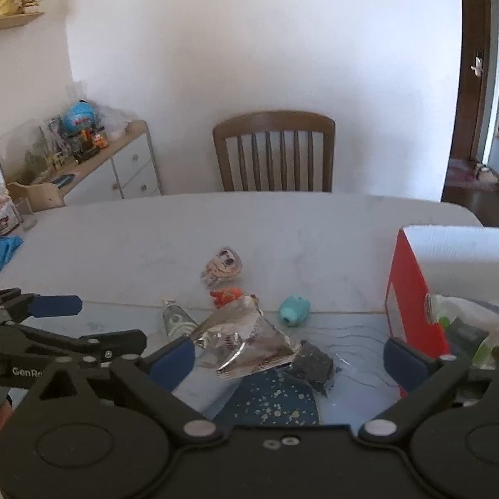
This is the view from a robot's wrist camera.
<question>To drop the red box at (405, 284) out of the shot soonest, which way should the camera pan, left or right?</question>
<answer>left</answer>
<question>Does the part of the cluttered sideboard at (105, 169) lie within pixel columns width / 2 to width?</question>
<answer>no</answer>
